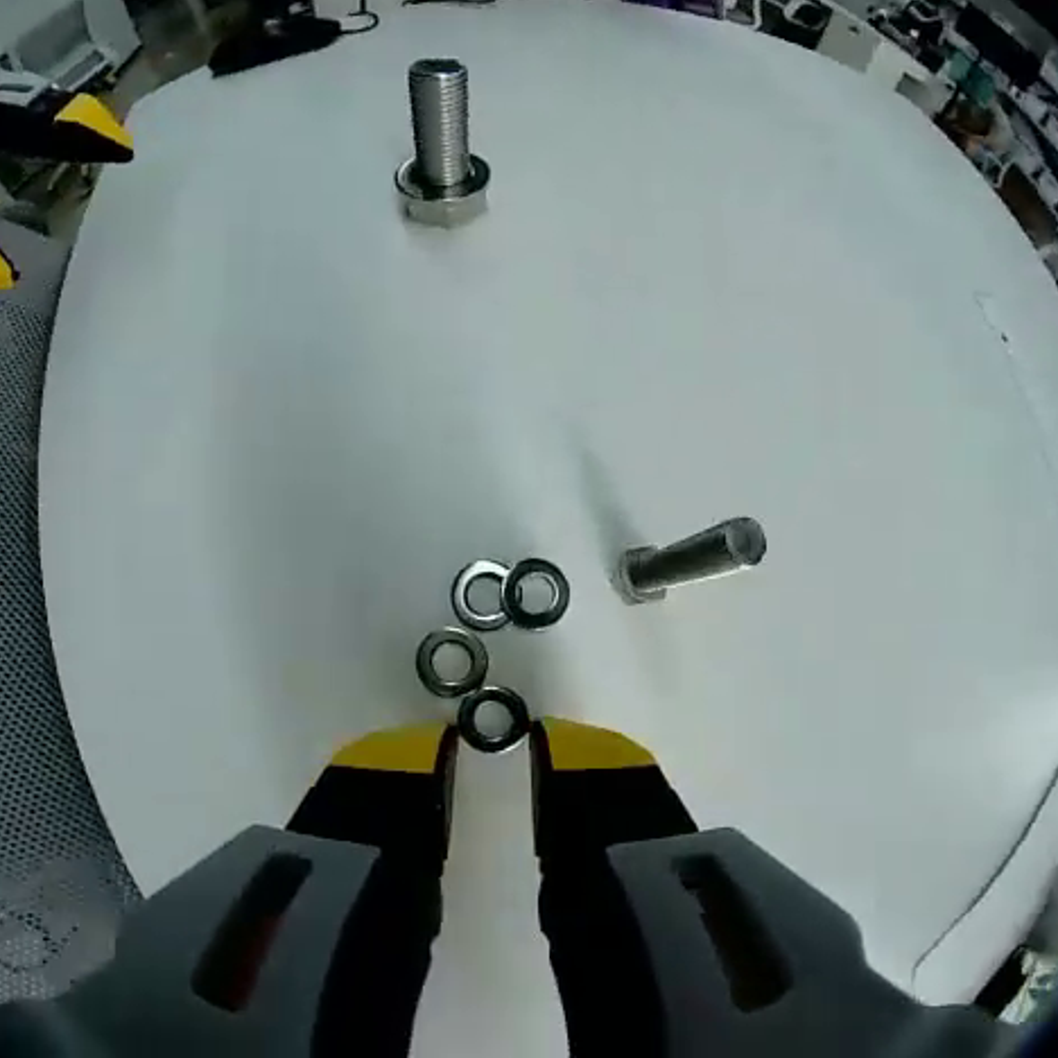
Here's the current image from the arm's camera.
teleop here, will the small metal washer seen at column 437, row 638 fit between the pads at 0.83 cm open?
Nope.

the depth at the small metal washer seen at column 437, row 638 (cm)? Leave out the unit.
12.8

